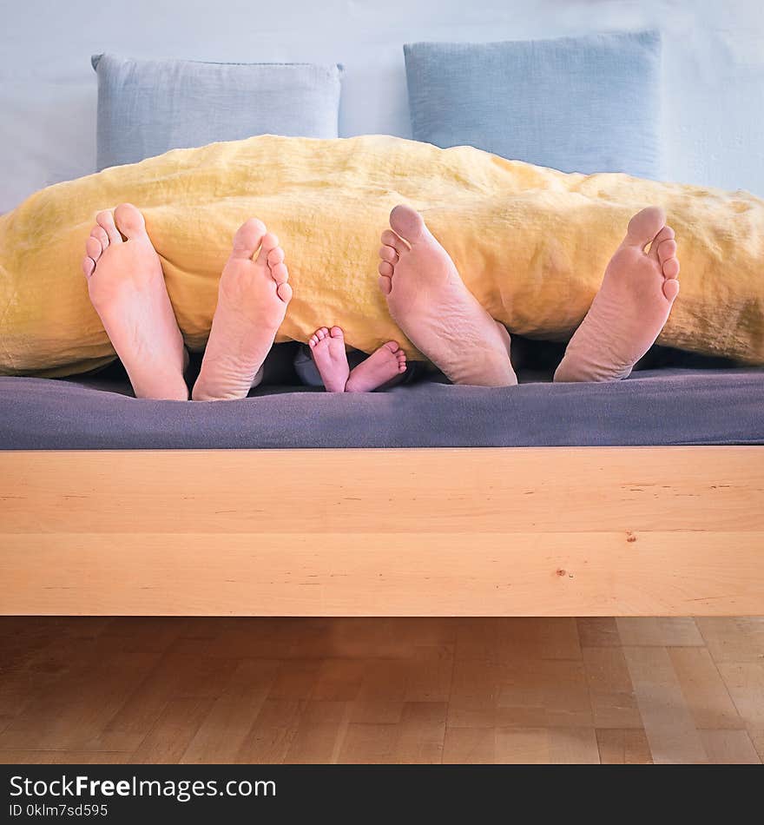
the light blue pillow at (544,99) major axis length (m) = 0.49
